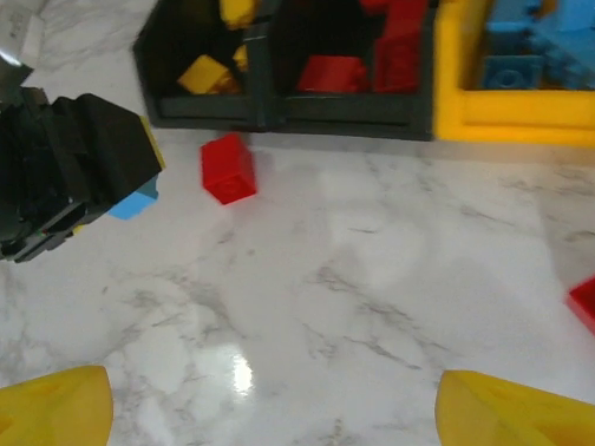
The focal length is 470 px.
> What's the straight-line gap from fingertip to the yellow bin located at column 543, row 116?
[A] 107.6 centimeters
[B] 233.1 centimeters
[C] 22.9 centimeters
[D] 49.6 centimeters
C
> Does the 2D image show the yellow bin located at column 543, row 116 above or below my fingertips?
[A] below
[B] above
B
